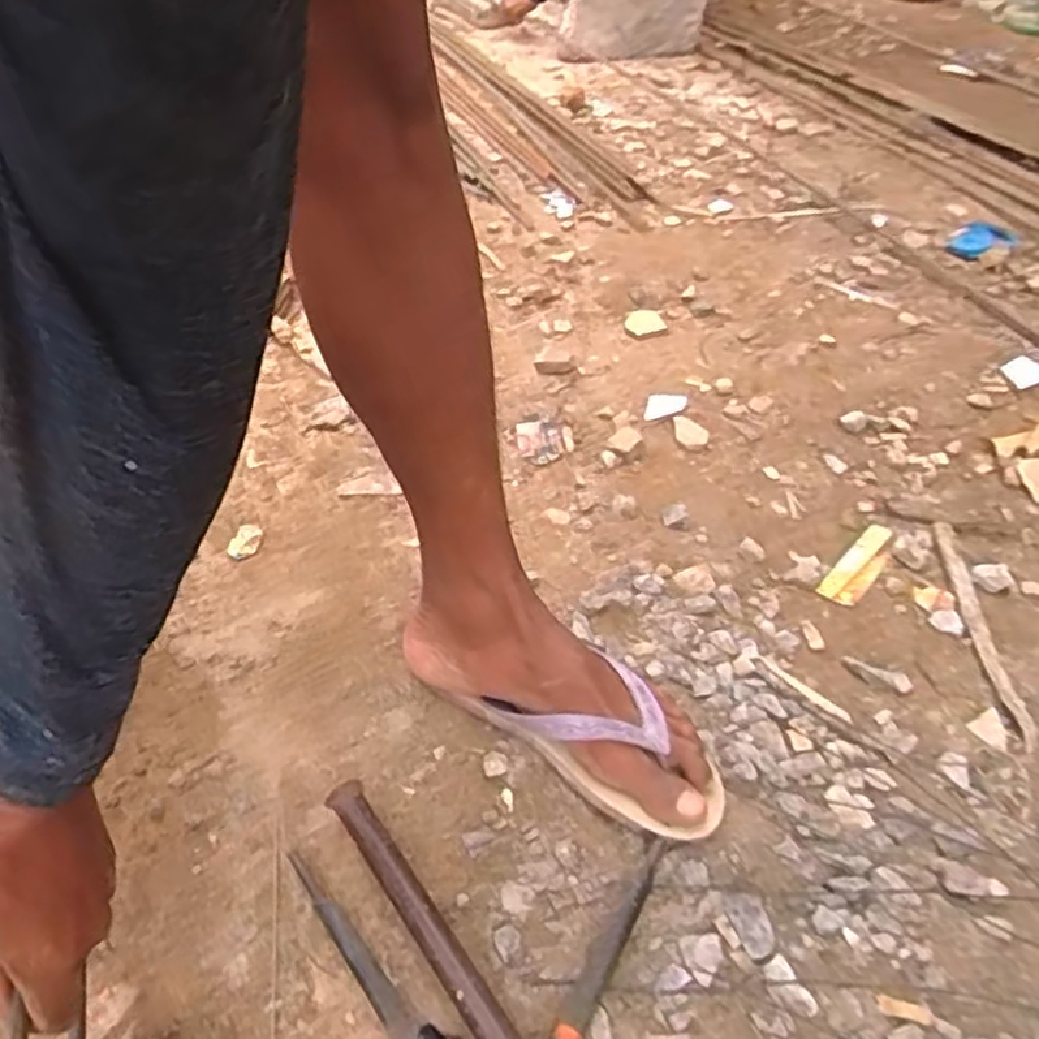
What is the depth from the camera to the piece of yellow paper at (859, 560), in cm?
76.3
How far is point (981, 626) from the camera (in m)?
0.704
